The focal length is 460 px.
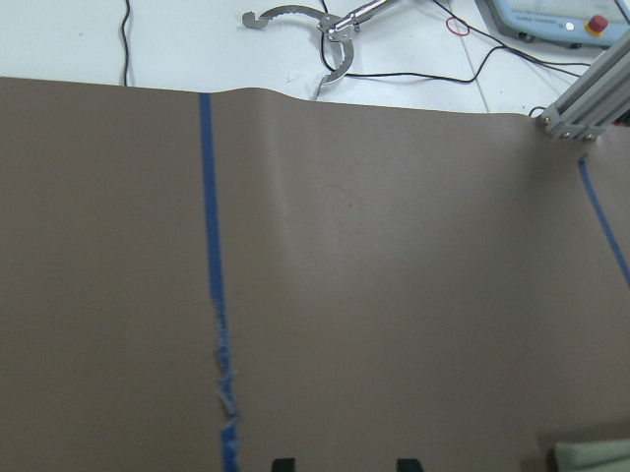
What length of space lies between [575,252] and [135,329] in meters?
0.402

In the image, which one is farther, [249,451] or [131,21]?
[131,21]

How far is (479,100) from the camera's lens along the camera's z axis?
670mm

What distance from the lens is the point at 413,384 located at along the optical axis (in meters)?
0.348

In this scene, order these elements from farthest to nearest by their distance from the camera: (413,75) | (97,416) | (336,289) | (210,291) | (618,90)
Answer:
(413,75)
(618,90)
(336,289)
(210,291)
(97,416)

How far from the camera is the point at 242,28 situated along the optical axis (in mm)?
614

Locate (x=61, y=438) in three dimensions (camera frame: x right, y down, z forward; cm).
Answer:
(-15.5, 12.2, 27.9)

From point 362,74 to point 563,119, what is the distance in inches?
10.53

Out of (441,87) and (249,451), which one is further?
(441,87)

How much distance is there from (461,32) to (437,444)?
2.099ft

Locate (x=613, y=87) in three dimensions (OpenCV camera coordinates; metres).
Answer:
(0.287, -0.146, 0.438)

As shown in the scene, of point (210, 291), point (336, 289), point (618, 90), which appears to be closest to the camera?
point (210, 291)

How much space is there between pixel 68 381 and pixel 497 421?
0.307m

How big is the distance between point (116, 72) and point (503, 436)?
54.1cm

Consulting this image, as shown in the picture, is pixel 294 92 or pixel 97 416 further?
pixel 294 92

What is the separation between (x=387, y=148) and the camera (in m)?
0.443

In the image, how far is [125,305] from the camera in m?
0.321

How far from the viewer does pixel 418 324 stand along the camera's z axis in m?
0.372

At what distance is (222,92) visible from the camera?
42.2 centimetres

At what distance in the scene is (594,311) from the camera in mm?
420

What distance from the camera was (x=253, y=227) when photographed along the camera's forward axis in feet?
1.220

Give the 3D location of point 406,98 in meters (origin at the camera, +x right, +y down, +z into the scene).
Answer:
(0.125, -0.194, 0.634)

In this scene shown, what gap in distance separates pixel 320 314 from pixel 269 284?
4.6 centimetres
